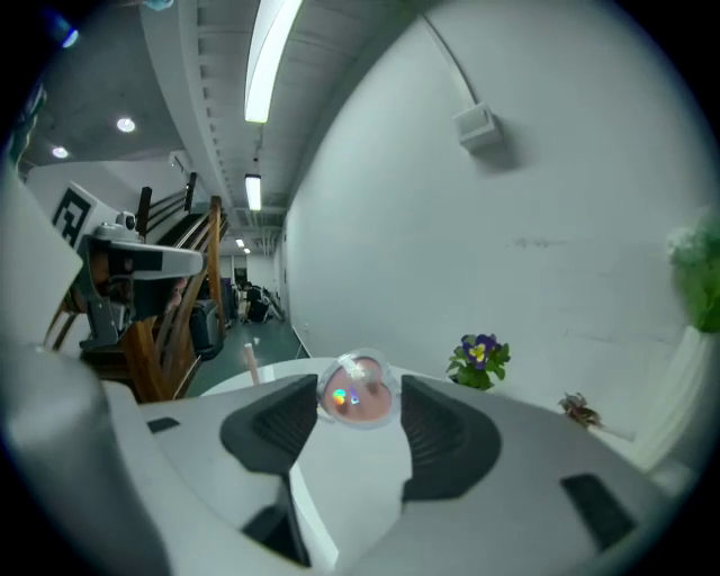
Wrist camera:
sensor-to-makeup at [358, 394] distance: 0.11 meters
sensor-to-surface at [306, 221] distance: 1.65 meters
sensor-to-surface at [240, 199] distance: 2.76 meters
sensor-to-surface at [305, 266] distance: 1.76 meters
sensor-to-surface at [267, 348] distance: 2.20 meters
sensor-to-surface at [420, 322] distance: 0.49 meters
